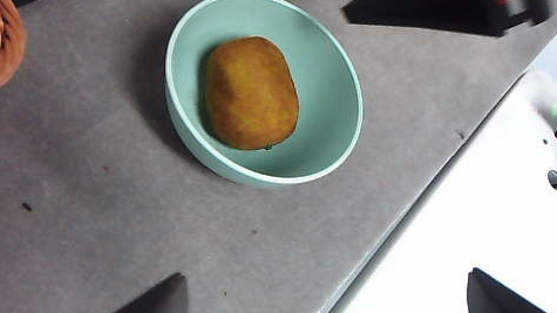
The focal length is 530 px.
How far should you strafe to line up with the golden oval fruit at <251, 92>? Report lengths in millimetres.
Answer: left by 46
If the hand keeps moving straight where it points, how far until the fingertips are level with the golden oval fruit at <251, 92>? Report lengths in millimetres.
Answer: 196
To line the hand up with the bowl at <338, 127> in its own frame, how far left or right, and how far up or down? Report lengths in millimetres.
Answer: right by 5 and down by 29
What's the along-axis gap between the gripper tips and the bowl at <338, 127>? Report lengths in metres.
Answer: 0.219
